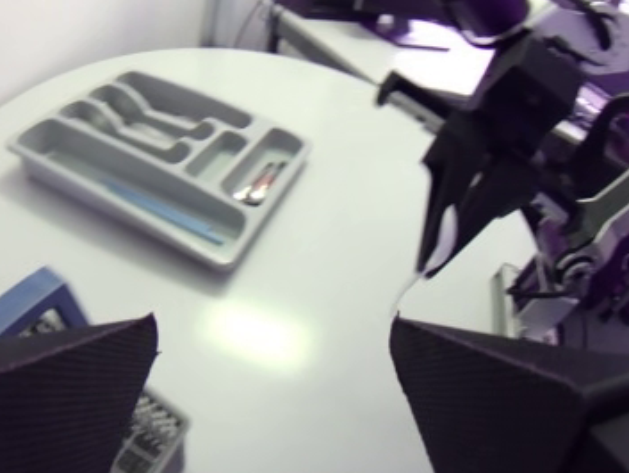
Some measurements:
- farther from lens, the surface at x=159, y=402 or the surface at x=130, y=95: The surface at x=130, y=95
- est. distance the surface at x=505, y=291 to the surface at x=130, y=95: 614 mm
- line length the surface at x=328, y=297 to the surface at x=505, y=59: 313 mm
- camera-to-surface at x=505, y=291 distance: 474 mm
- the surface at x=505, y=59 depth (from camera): 205 mm
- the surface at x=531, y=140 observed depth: 217 mm
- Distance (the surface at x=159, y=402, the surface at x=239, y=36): 1465 mm
